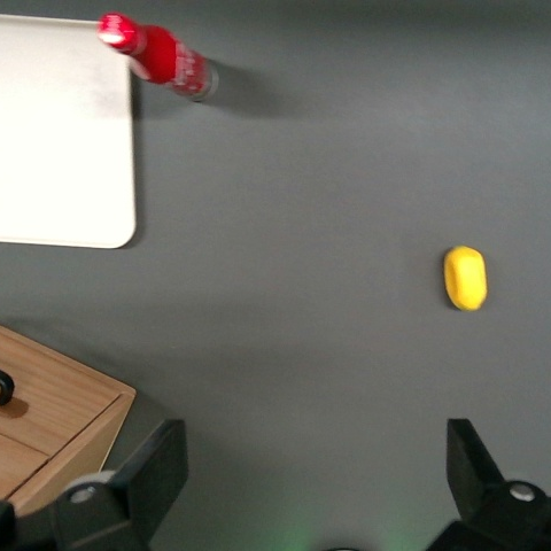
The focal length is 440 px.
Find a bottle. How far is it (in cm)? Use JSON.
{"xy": [164, 62], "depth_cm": 40.9}
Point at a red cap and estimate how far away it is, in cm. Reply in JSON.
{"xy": [118, 31], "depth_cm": 35.3}
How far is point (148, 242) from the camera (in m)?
0.572
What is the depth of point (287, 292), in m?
0.586
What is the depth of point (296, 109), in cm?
53.6
